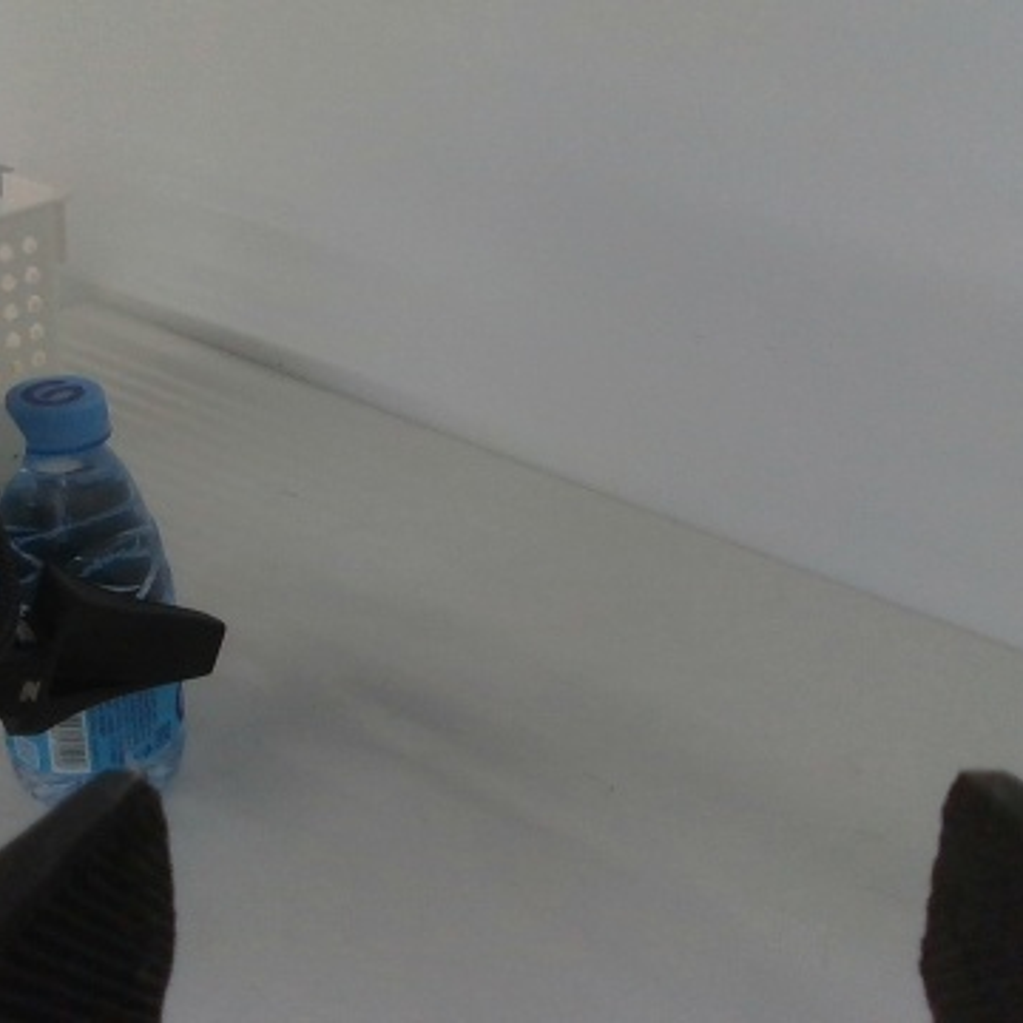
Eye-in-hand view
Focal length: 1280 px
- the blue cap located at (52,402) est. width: 2.9 cm
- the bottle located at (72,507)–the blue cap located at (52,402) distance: 3.5 cm
